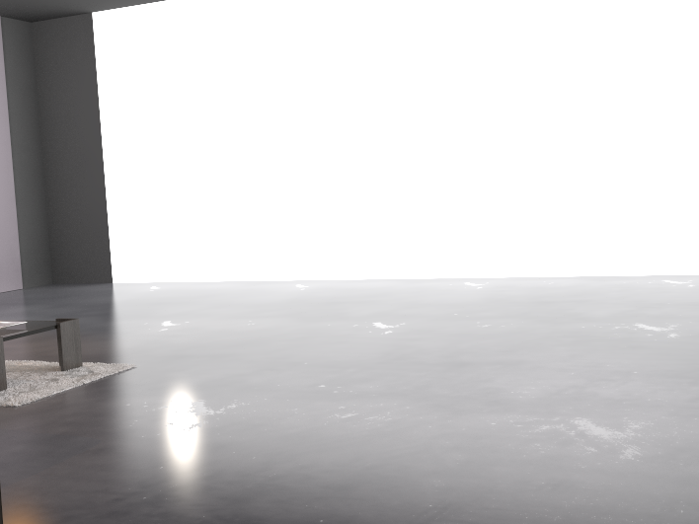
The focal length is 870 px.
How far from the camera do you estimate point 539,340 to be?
16.0 feet

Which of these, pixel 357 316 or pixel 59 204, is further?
pixel 59 204

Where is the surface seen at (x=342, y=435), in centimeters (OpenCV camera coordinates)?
(-3, 65, 329)

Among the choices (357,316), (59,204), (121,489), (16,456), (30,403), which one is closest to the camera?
(121,489)

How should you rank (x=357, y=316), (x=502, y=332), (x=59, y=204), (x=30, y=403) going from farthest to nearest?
(x=59, y=204) > (x=357, y=316) > (x=502, y=332) > (x=30, y=403)

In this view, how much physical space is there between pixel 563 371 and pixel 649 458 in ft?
4.28

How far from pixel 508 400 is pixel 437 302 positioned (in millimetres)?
3050

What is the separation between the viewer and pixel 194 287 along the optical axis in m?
8.86

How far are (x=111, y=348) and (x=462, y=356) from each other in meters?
2.29

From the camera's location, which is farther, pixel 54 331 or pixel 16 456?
pixel 54 331

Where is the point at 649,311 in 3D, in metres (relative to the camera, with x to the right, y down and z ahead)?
(1.95, 0.32, 5.65)

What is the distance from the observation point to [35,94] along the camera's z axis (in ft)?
32.9

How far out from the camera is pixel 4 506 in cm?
277

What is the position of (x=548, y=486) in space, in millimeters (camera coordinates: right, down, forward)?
(594, 670, 2613)

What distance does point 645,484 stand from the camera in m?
2.58

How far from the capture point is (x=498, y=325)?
5.50 meters

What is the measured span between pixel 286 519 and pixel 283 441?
2.53 ft

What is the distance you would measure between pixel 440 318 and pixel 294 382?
190 cm

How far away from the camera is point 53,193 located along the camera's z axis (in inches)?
398

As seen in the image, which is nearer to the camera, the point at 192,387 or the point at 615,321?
the point at 192,387

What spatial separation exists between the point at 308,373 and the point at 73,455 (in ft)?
4.65

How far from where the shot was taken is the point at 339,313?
21.1 ft

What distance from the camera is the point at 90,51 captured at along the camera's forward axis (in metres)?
9.70
